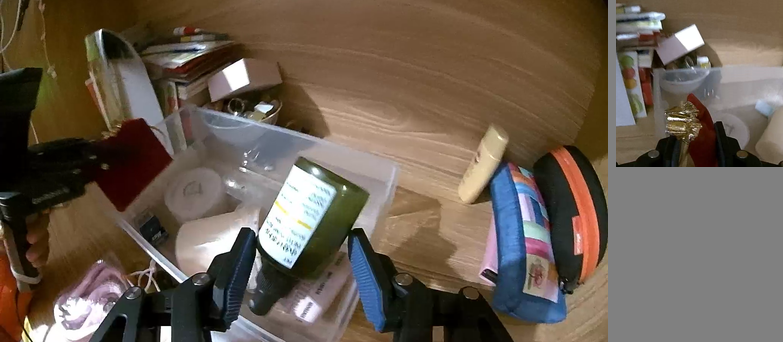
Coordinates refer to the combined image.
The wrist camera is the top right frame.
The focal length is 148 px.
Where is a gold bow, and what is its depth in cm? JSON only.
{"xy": [683, 123], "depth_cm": 9.6}
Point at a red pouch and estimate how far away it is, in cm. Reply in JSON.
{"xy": [703, 142], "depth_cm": 9.0}
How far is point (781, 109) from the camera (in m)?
0.18
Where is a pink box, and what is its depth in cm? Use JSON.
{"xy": [682, 44], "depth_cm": 21.3}
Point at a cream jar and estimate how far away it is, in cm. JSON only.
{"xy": [782, 133], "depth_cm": 15.0}
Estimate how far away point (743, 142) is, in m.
0.17
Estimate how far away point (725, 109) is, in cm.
25.1
